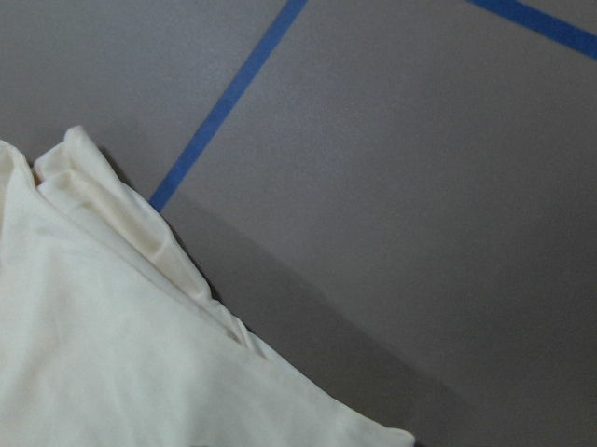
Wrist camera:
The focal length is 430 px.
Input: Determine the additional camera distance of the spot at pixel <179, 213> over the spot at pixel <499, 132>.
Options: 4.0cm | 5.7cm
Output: 4.0cm
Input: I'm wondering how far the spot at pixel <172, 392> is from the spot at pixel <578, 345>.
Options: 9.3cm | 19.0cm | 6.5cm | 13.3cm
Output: 19.0cm
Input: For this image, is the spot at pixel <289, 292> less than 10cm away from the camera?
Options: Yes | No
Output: No
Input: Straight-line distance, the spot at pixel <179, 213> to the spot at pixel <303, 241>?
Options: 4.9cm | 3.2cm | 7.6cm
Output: 7.6cm
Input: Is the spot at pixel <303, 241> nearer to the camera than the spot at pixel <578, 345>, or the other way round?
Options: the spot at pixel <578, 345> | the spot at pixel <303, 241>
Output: the spot at pixel <578, 345>
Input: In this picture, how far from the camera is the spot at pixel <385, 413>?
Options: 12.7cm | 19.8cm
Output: 19.8cm
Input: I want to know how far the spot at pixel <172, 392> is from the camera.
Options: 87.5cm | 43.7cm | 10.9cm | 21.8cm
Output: 21.8cm
